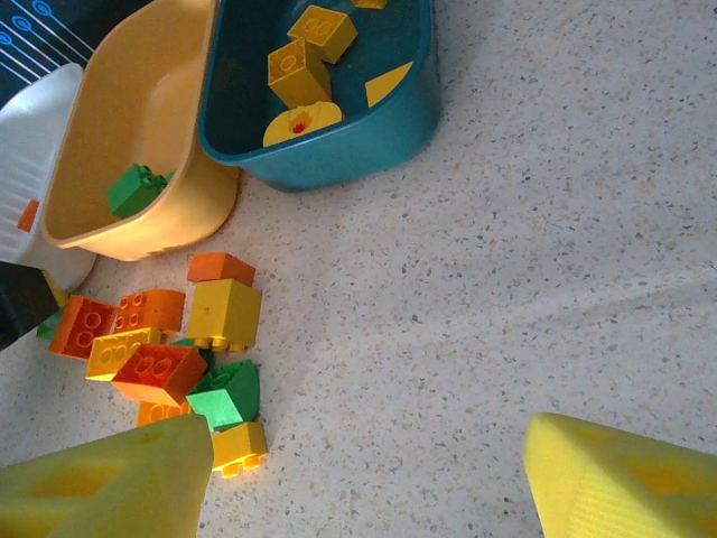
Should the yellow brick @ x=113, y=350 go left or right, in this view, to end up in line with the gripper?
right

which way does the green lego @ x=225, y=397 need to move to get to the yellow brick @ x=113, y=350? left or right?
left

